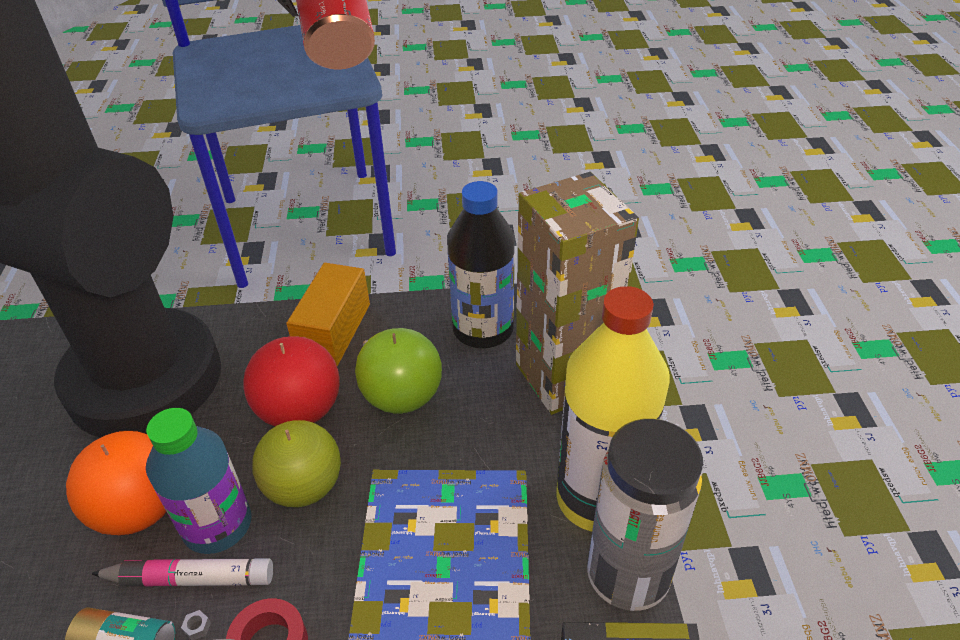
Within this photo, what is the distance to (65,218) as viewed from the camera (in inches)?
20.38

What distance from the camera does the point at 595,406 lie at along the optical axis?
0.500 m

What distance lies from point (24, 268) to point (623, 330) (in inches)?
16.93

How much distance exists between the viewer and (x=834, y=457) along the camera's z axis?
1.537 meters

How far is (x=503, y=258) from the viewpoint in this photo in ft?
2.207

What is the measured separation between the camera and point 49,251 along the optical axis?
53.0 centimetres

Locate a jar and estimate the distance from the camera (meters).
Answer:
(643, 512), 0.461 meters

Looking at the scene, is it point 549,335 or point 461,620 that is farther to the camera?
point 549,335

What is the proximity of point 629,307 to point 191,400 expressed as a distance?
407mm

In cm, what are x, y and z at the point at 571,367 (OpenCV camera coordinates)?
(6.1, 3.2, 51.7)

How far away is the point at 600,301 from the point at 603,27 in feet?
8.670

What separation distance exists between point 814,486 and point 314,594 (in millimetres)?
1203

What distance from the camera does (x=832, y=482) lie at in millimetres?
1496

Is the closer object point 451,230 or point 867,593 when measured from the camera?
point 451,230

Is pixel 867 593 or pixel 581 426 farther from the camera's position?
pixel 867 593

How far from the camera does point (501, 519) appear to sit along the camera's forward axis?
1.931 feet

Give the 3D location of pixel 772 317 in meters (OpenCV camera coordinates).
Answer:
(0.686, -0.006, 1.823)

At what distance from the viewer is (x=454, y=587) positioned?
0.550 m

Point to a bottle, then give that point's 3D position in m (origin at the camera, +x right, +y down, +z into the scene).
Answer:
(481, 269), at (0.001, -0.044, 0.672)
